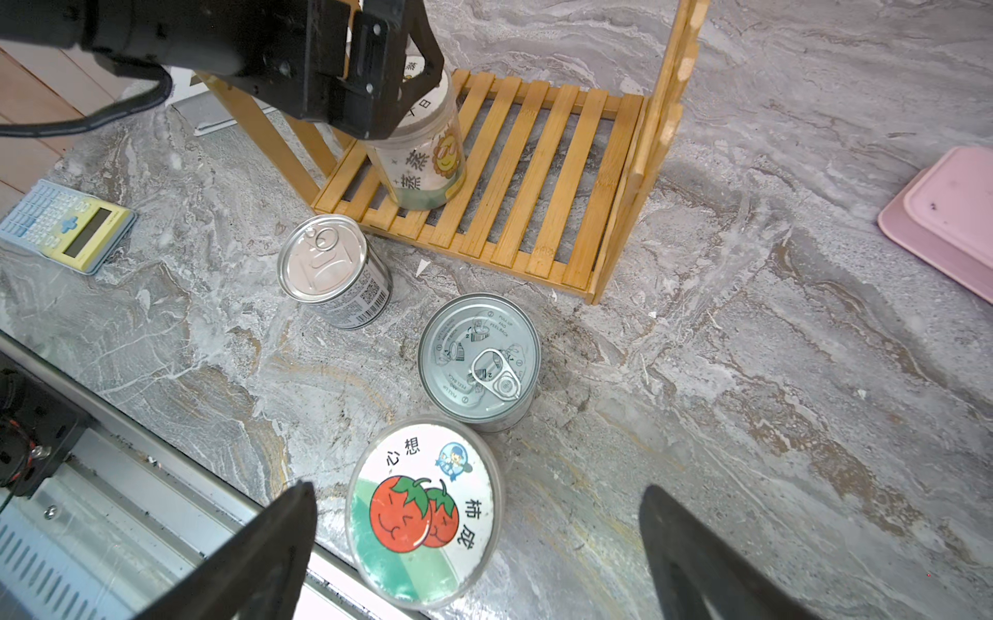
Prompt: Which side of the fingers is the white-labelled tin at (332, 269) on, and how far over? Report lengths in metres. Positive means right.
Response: -0.116

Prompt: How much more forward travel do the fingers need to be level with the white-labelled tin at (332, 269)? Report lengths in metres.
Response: 0.196

